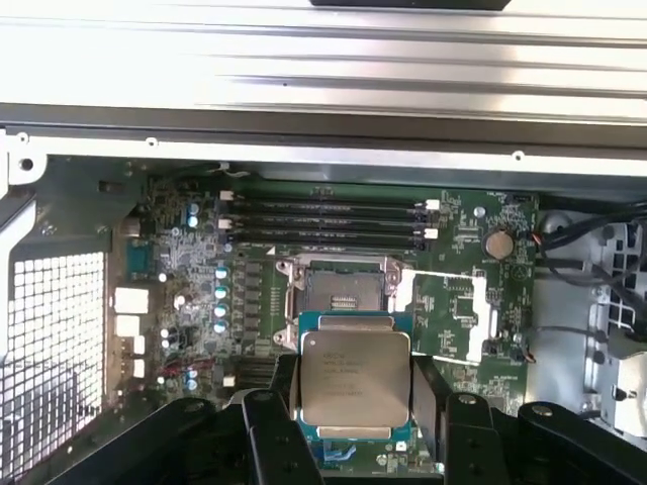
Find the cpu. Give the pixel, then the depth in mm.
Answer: [354, 377], 156 mm
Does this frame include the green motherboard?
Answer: yes
